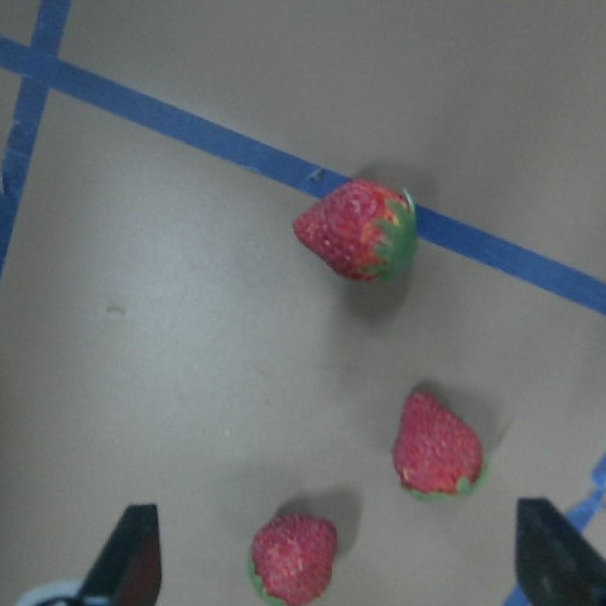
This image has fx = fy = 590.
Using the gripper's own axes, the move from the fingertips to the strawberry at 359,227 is 8 millimeters to the right, 79 millimeters up and 21 millimeters forward.
